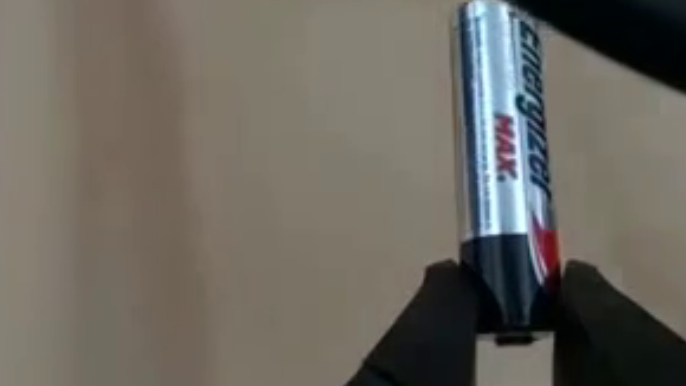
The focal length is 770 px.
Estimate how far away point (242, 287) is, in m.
0.180
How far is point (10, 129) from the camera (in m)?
0.188
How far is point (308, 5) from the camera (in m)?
0.241
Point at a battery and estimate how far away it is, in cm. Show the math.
Pixel: (509, 237)
Edges: (459, 172), (549, 168)
Apparent size = √((549 - 459)² + (172 - 168)²) = 90 px
Real size ≈ 1.3 cm
Depth = focal length · real size / apparent size = 770 · 1.3 / 90 = 11.1 cm
